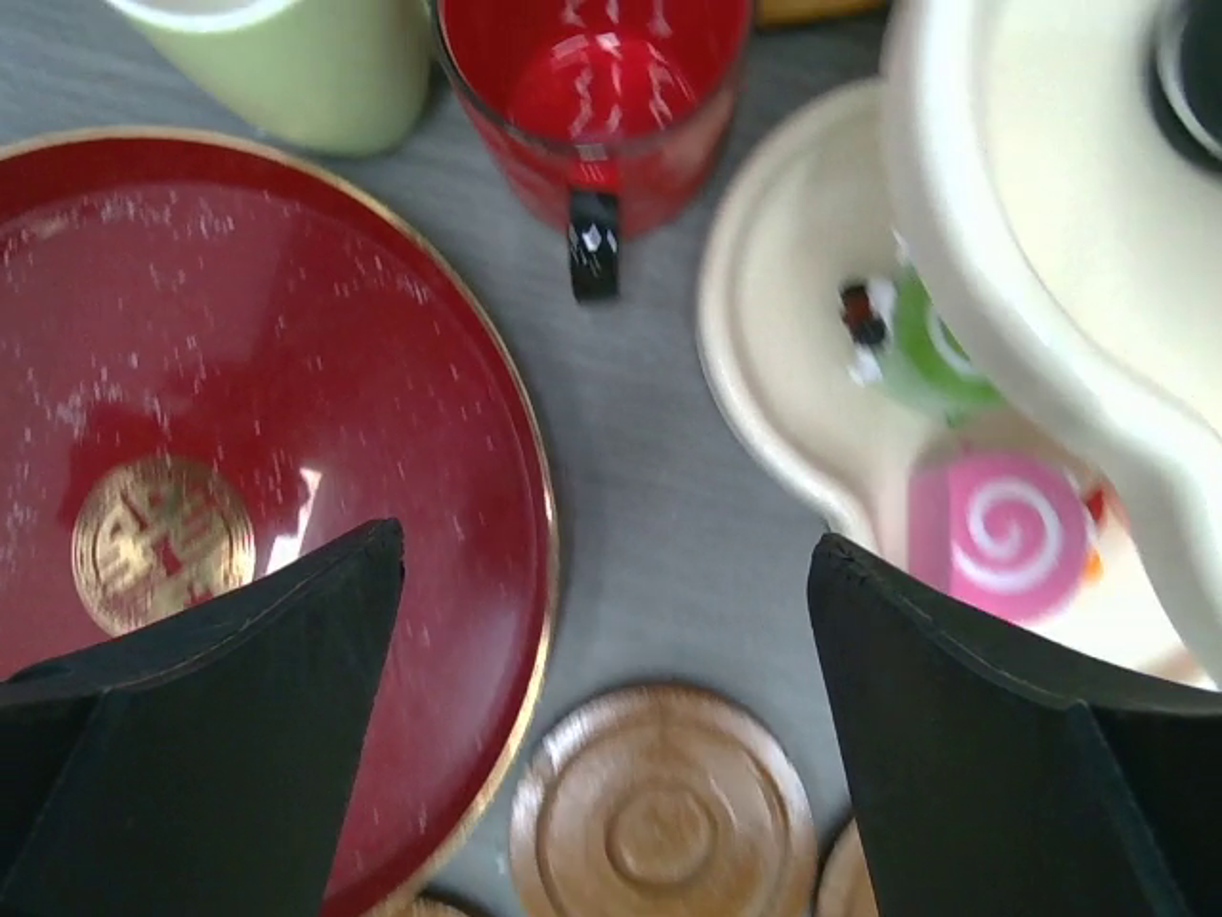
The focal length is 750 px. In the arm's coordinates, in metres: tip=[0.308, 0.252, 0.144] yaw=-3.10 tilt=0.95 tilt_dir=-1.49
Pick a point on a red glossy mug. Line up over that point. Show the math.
Red glossy mug: at (600, 100)
Spot straight below the gripper: (624, 534)
Offset right in the picture ≈ -0.008 m
Offset up in the picture ≈ 0.159 m
Picture right, in the arm's axes = (cos(yaw), sin(yaw)) = (cos(-3.10), sin(-3.10)) = (-0.999, -0.042)
Picture up, in the arm's axes = (-sin(yaw), cos(yaw)) = (0.042, -0.999)
Move = offset right * picture right + offset up * picture up = -0.008 * (-0.999, -0.042) + 0.159 * (0.042, -0.999) = (0.015, -0.159) m
New position = tip + move = (0.308, 0.252) + (0.015, -0.159) = (0.323, 0.093) m
Distance to move = sqrt(0.015^2 + (-0.159)^2) = 0.160 m
Lined up to begin with (within 0.02 m)? 0.160 >= 0.02, so no
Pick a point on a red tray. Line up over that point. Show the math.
Red tray: at (249, 371)
Spot straight below the gripper: (624, 534)
Offset right in the picture ≈ -0.141 m
Offset up in the picture ≈ 0.060 m
Picture right, in the arm's axes = (cos(yaw), sin(yaw)) = (cos(-3.10), sin(-3.10)) = (-0.999, -0.042)
Picture up, in the arm's axes = (-sin(yaw), cos(yaw)) = (0.042, -0.999)
Move = offset right * picture right + offset up * picture up = -0.141 * (-0.999, -0.042) + 0.060 * (0.042, -0.999) = (0.143, -0.054) m
New position = tip + move = (0.308, 0.252) + (0.143, -0.054) = (0.451, 0.198) m
Distance to move = sqrt(0.143^2 + (-0.054)^2) = 0.153 m
Lined up to begin with (within 0.02 m)? 0.153 >= 0.02, so no
